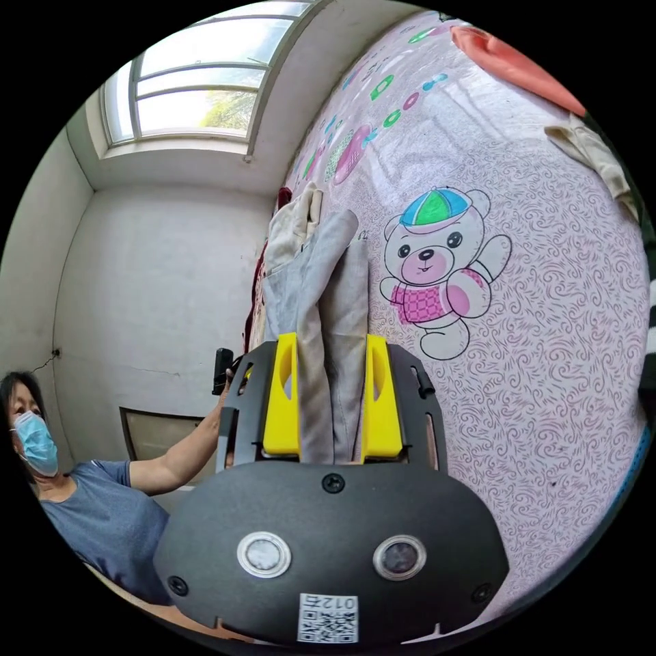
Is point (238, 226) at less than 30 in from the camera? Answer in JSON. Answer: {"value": false}
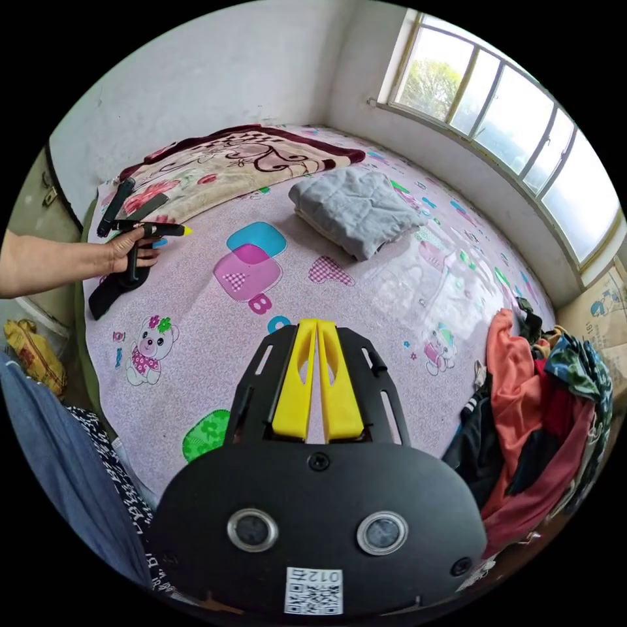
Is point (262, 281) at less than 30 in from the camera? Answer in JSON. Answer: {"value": true}
